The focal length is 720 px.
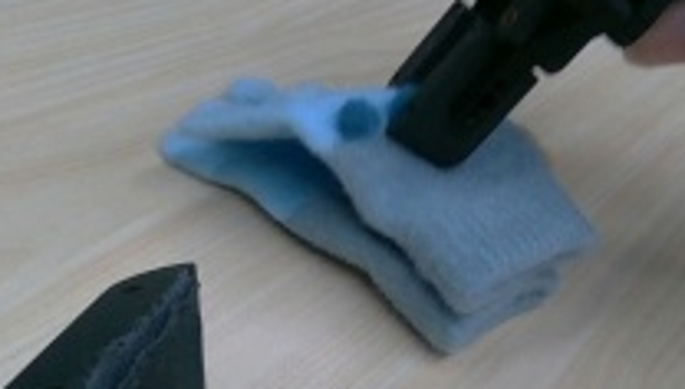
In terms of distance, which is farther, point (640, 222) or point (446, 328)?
point (640, 222)

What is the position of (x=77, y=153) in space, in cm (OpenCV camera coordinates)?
(-8.4, -1.3, 23.8)

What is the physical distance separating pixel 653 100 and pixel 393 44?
0.140 metres

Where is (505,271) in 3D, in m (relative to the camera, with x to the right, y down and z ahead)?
(0.045, 0.021, 0.192)

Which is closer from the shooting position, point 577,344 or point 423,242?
point 423,242

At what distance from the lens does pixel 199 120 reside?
244 millimetres

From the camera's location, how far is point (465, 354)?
20.7 centimetres

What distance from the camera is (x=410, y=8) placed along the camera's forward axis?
1.242ft

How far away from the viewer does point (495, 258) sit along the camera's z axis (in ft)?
0.628

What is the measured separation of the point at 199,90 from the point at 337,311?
11.4 centimetres

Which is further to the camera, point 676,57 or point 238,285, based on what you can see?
point 238,285

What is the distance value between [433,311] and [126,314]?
0.423ft

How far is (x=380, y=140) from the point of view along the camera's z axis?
20.3 centimetres

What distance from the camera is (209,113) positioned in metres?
0.243

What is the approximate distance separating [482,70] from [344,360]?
87 mm

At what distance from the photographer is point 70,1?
12.08 inches

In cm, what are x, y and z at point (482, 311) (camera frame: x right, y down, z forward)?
(4.0, 3.4, 20.0)

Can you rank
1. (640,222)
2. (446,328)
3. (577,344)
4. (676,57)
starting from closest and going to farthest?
(676,57) < (446,328) < (577,344) < (640,222)

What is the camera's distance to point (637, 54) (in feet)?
0.570

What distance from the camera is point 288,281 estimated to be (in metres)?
0.215

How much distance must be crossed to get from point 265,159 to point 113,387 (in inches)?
6.59

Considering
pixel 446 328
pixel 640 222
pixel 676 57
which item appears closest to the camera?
pixel 676 57

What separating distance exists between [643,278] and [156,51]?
0.677 ft
